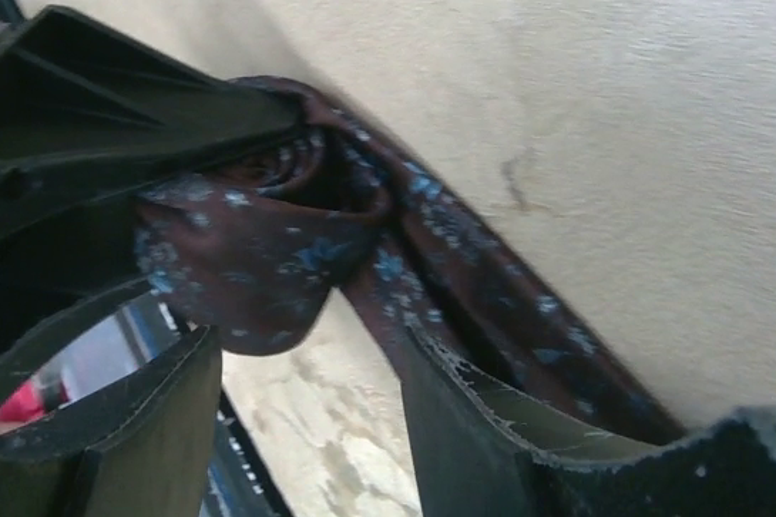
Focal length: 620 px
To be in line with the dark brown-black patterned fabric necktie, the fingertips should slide 0.004 m to the right.
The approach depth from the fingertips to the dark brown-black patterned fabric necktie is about 0.029 m.
